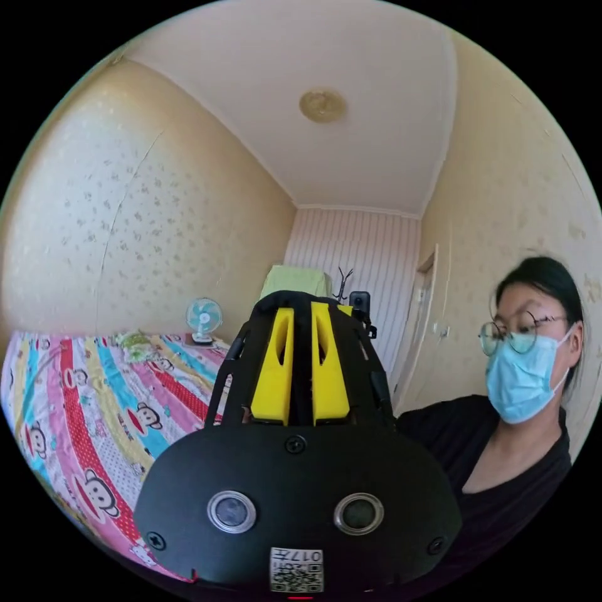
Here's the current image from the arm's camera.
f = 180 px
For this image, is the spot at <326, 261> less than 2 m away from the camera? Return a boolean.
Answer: false
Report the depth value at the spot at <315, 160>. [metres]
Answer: roughly 1.65 m
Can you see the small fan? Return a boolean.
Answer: true
